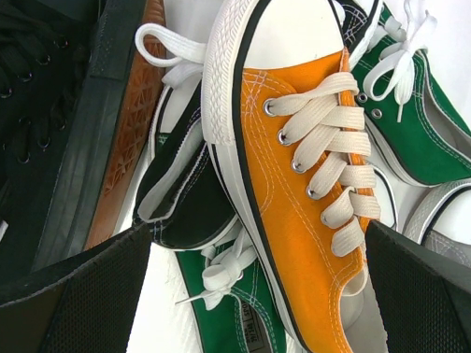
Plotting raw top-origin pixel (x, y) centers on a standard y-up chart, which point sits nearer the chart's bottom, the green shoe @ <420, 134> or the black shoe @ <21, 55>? The black shoe
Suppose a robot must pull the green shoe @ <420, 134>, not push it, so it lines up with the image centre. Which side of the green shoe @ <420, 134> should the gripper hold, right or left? Left
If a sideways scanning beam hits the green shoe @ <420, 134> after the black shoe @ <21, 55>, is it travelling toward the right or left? Right
